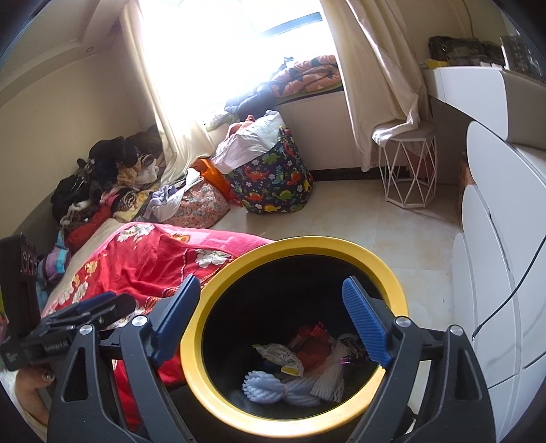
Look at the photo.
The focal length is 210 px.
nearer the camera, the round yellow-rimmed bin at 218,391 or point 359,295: point 359,295
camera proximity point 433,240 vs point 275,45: point 433,240
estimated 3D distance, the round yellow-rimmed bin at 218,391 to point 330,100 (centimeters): 140.5
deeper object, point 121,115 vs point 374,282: point 121,115
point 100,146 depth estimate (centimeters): 135.7
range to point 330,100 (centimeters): 110.5
